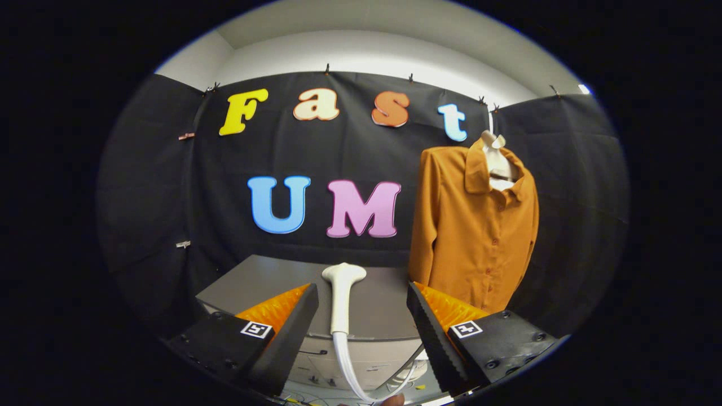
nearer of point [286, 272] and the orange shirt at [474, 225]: The orange shirt at [474, 225].
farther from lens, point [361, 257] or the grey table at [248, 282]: Point [361, 257].
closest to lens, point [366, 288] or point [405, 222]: Point [366, 288].
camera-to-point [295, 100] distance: 75.7 centimetres.
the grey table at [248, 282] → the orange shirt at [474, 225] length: 60.6 centimetres.
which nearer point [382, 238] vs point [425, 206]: Point [425, 206].
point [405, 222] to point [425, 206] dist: 57.5 centimetres.
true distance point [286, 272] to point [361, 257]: 51.5 centimetres.
